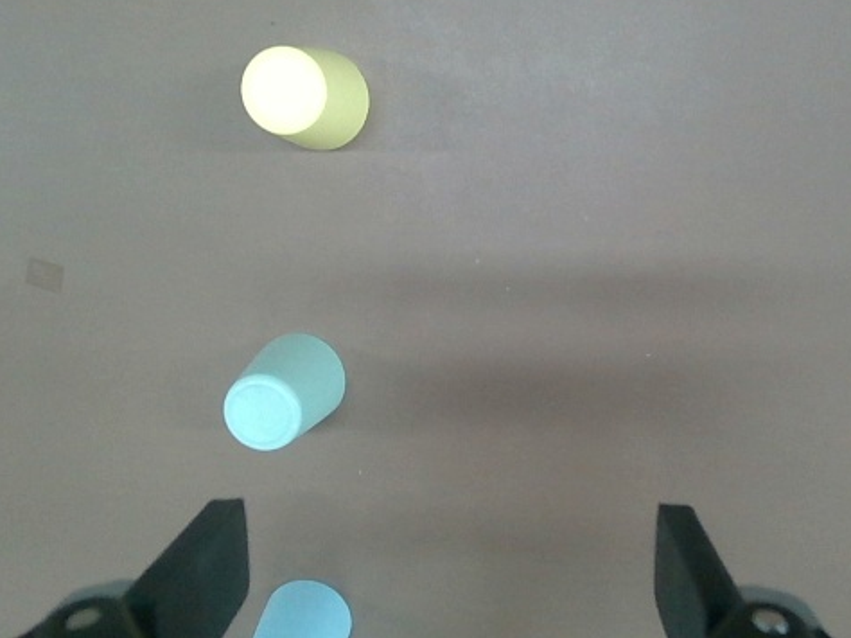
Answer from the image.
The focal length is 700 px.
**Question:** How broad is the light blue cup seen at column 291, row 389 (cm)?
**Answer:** 6.4cm wide.

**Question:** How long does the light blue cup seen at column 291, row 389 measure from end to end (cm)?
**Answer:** I'd guess 9.9cm.

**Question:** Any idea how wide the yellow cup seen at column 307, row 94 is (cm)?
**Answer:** Just about 6.3cm.

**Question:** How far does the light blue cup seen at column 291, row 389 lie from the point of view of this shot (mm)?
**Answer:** That's 486mm.

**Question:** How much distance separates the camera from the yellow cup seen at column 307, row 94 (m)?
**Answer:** 0.449m, roughly.

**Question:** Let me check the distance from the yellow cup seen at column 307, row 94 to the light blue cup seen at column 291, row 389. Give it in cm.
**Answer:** 20.2cm

